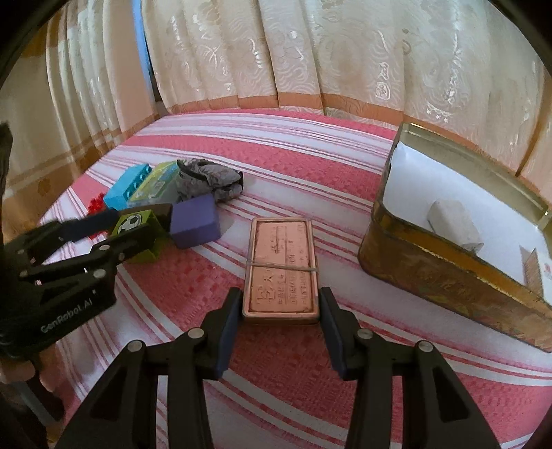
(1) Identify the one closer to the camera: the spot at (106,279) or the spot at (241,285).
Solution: the spot at (106,279)
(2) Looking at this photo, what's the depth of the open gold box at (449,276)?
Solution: about 9.3 cm
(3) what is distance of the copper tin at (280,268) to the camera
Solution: about 12.5 cm
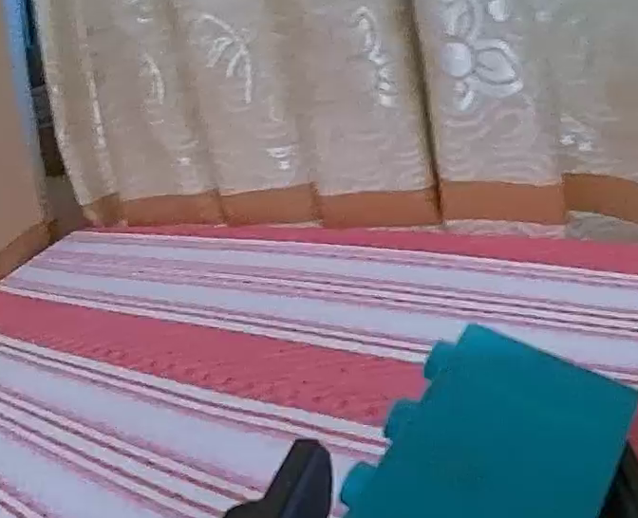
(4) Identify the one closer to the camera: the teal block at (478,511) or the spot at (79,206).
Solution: the teal block at (478,511)
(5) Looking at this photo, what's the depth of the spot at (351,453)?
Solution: about 23.2 cm
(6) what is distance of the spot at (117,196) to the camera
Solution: about 55.9 cm
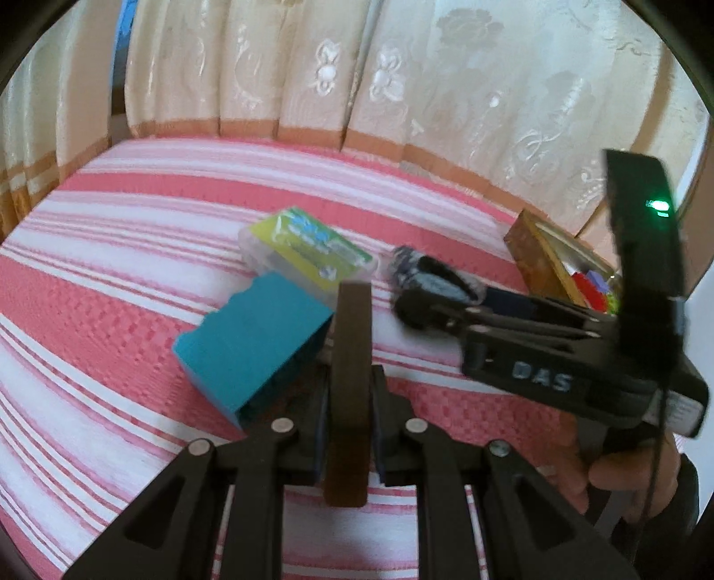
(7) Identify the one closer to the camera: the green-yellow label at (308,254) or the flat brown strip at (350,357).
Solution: the flat brown strip
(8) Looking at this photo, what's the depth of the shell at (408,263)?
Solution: about 16.3 cm
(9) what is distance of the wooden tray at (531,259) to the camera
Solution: about 25.5 cm
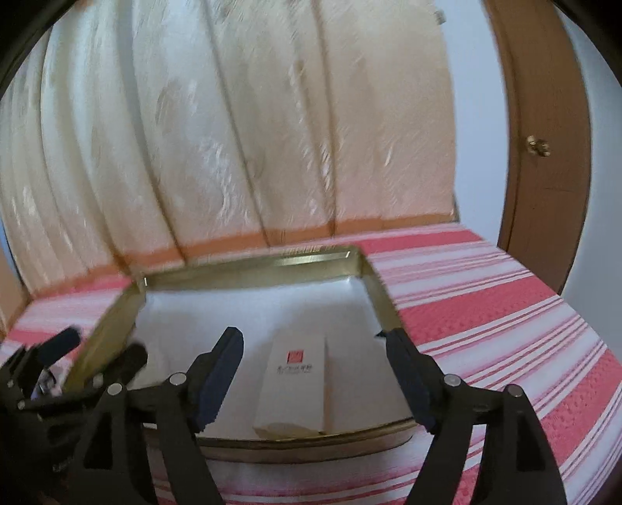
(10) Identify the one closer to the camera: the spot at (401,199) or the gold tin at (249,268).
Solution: the gold tin at (249,268)
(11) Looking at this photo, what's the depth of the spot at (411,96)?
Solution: about 27.7 cm
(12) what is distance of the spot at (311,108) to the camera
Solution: about 28.4 cm
